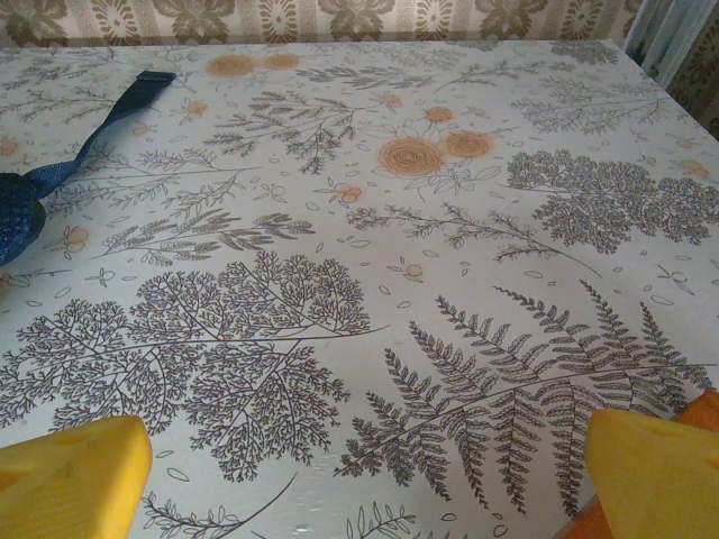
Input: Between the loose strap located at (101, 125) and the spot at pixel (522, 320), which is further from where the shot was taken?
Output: the loose strap located at (101, 125)
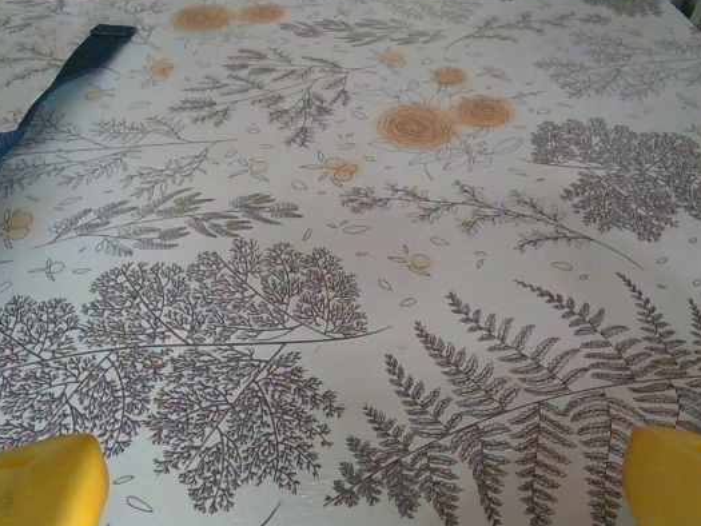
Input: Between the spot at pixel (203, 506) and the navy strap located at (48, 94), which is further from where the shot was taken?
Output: the navy strap located at (48, 94)
